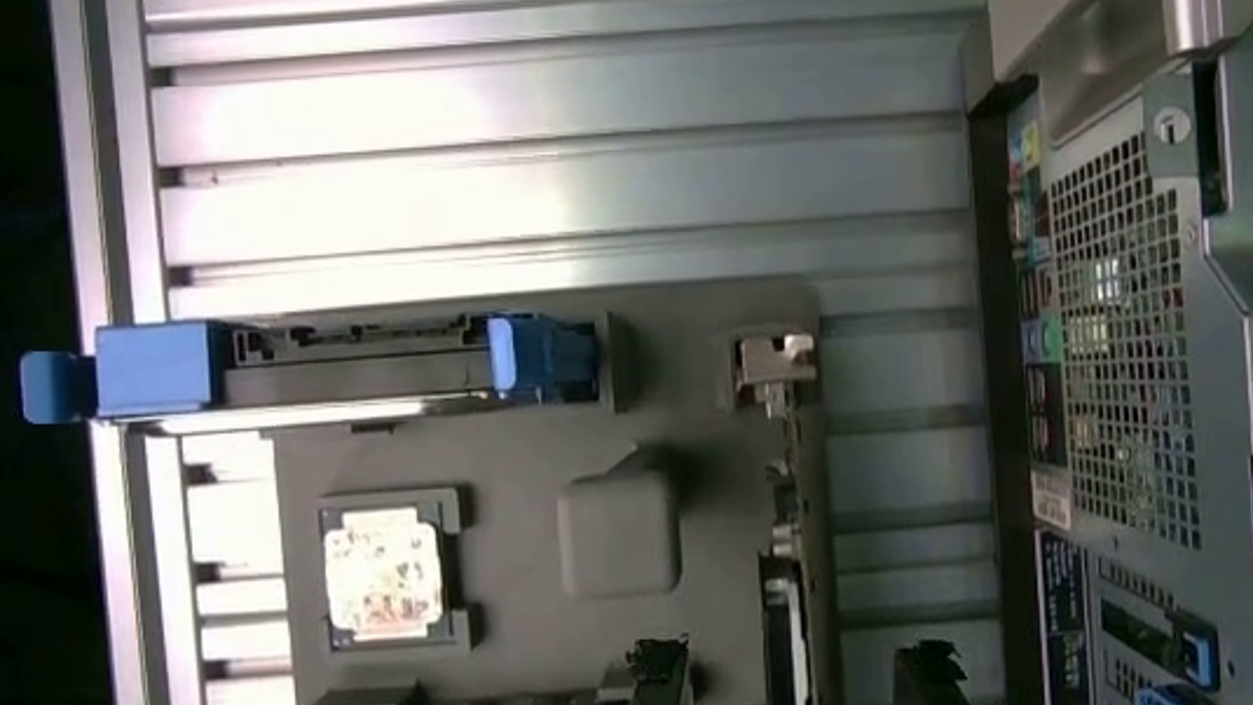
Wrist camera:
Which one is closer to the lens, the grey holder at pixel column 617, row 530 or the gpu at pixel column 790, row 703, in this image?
the grey holder
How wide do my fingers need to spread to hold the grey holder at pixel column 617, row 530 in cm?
2.9cm
